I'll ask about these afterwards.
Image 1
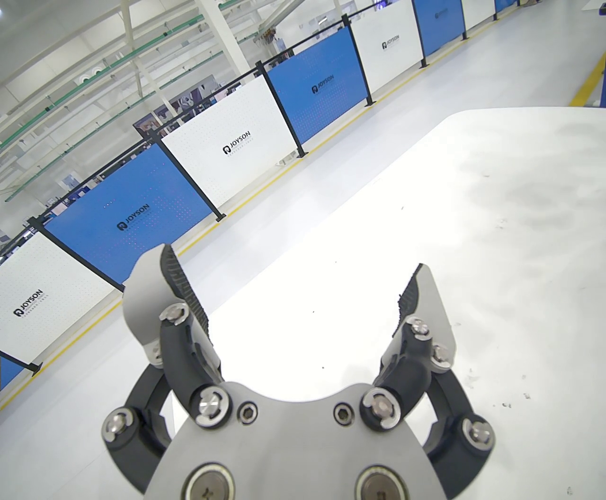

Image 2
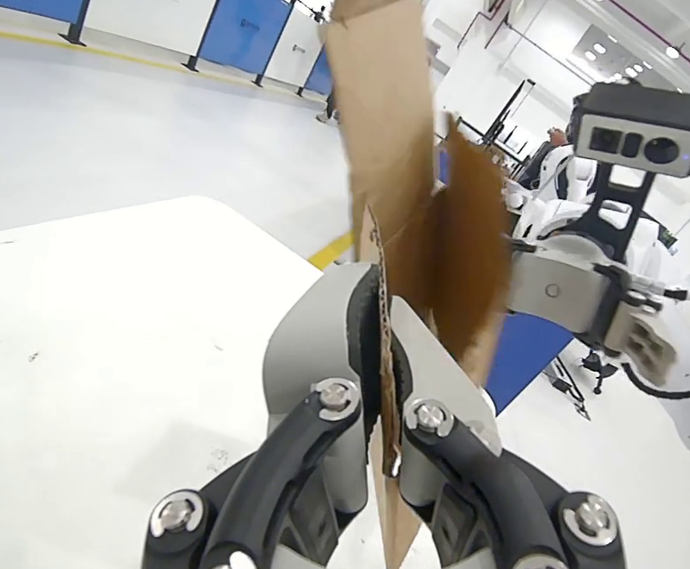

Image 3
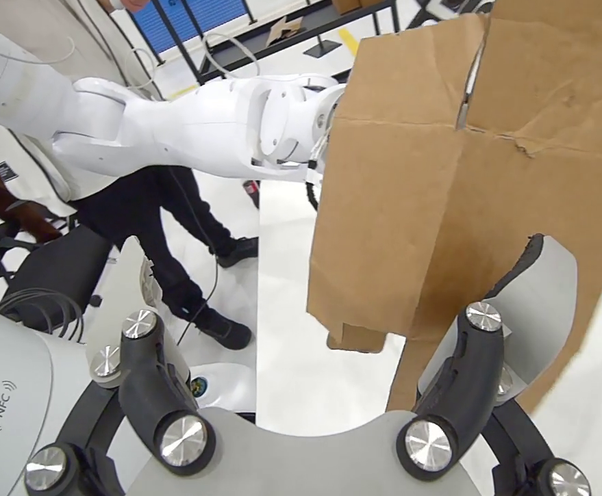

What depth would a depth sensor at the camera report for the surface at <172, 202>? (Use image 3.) about 3.4 feet
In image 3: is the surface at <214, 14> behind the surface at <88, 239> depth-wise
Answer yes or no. yes
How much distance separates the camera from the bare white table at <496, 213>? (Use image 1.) about 1.1 feet
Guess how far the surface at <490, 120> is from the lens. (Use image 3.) about 0.3 feet
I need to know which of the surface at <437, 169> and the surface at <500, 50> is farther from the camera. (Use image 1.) the surface at <500, 50>
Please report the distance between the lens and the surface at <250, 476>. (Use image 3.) about 0.2 feet
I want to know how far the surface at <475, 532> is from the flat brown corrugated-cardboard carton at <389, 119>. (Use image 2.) about 0.4 feet
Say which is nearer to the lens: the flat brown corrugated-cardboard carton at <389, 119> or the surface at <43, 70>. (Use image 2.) the flat brown corrugated-cardboard carton at <389, 119>
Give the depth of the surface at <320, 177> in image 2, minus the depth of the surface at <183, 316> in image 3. 8.1 feet
